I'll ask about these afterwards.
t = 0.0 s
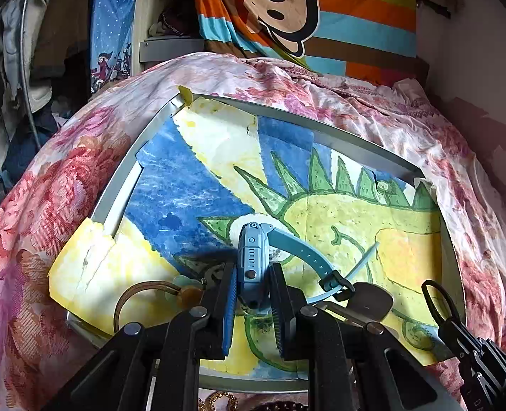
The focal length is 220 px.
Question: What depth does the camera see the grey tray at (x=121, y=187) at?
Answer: 14.8 cm

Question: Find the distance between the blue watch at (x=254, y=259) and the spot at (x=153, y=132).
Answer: 15.7 cm

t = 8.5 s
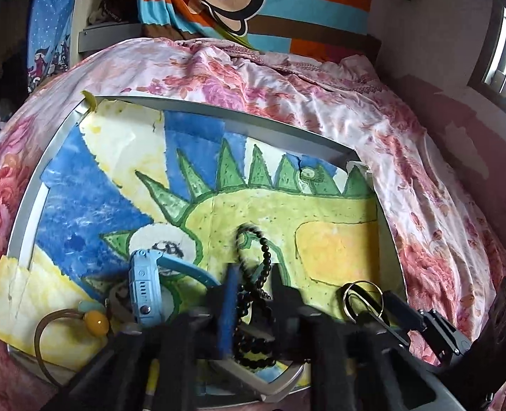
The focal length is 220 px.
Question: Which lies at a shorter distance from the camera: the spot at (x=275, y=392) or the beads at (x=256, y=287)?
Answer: The spot at (x=275, y=392)

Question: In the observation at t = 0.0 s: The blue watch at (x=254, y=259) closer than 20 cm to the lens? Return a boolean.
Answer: True

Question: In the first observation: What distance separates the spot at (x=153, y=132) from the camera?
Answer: 18.7 cm

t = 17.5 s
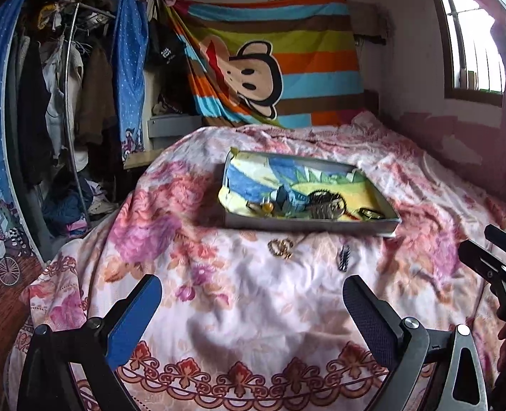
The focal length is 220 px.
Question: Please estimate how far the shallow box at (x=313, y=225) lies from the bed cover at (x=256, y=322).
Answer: 19.7 cm

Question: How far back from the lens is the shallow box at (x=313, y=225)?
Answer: 35.2 cm

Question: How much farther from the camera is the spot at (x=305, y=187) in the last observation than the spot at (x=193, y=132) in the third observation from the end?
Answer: 26.9 cm

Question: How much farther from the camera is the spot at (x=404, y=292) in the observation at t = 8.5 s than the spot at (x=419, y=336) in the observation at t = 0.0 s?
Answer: 5.1 cm

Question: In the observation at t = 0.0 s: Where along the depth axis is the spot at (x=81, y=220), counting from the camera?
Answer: 15.9 cm

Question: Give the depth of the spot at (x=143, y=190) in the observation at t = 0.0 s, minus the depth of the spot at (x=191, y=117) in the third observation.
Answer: -112.6 cm

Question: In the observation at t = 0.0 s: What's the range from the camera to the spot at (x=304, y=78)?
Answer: 88.7 cm

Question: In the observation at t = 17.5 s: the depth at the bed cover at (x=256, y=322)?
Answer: 20.5 cm

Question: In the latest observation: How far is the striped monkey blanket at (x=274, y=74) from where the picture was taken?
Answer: 150.5 cm

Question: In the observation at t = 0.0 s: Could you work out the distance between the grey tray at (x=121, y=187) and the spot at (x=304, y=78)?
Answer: 100.3 cm

